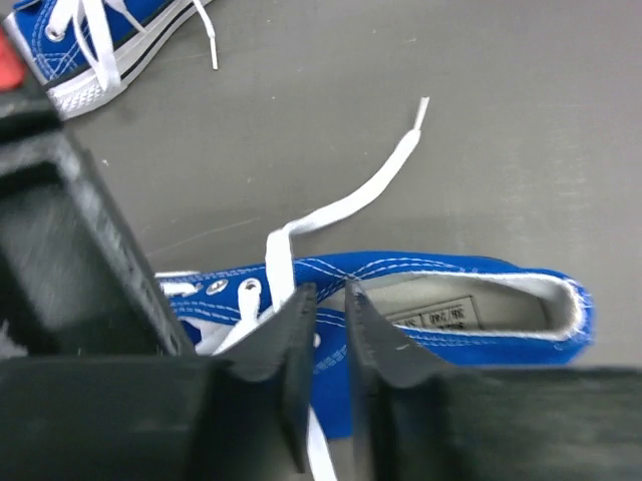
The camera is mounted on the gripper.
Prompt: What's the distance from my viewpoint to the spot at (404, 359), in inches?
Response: 3 inches or so.

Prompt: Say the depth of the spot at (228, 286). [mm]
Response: 156 millimeters or so.

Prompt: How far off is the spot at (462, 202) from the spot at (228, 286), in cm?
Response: ~13 centimeters

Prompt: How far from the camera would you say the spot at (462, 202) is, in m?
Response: Somewhere near 0.21 meters.

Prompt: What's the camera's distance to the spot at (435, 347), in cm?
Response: It's roughly 15 centimeters from the lens.

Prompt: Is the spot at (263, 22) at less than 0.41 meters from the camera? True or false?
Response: True.

